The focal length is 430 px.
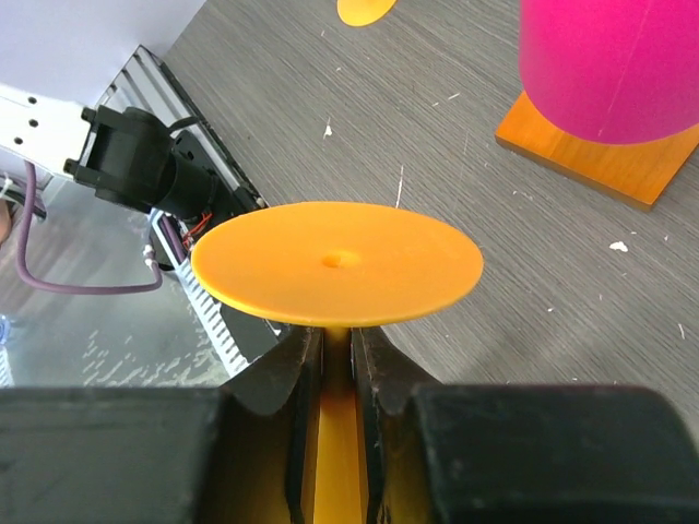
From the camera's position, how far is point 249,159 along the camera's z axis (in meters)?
0.484

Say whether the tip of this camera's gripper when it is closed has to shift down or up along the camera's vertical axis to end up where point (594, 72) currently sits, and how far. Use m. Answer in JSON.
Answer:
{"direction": "up", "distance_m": 0.077}

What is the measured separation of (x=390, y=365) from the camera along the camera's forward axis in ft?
0.304

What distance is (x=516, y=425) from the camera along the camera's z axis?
3.2cm

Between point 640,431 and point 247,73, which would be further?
point 247,73

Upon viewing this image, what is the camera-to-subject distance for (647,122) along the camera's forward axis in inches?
5.77

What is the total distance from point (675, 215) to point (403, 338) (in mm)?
209

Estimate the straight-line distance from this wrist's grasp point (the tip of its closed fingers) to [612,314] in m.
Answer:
0.232

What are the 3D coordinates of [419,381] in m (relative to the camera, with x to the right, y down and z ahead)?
(0.015, 0.022, 0.083)

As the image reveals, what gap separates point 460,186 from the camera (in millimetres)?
359

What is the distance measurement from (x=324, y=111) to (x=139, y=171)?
0.191 metres

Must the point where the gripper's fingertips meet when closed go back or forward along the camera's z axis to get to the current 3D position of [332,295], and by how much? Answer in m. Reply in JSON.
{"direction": "back", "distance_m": 0.051}

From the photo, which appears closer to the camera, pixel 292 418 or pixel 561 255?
pixel 292 418

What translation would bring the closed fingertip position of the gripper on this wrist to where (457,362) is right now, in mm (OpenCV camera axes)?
(90, 57, 183)

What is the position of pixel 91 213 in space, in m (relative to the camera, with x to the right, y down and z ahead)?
(-0.363, -0.077, 0.612)

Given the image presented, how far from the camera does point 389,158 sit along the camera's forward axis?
0.397 m

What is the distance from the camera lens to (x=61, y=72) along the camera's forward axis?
0.606 metres

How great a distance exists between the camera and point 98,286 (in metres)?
0.569

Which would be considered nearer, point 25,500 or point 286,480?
point 25,500

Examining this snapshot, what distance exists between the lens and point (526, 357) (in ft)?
1.015

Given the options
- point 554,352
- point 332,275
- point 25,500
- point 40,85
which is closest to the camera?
point 25,500

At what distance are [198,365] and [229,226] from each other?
372 mm

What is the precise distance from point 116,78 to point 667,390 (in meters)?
0.769

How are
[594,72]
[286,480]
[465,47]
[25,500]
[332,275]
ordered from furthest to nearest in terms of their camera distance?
[465,47] > [594,72] > [332,275] > [286,480] > [25,500]

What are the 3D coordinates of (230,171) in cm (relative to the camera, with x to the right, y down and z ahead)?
(-12.7, -10.7, 48.4)

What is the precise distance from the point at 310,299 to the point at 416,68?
0.370m

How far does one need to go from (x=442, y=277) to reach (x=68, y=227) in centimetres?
68.8
